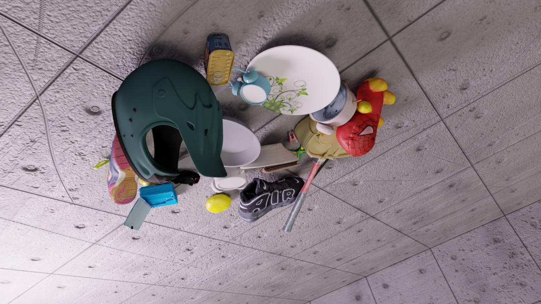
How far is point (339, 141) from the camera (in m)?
1.110
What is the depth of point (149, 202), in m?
1.124
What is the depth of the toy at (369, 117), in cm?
104.9
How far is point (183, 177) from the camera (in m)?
1.167
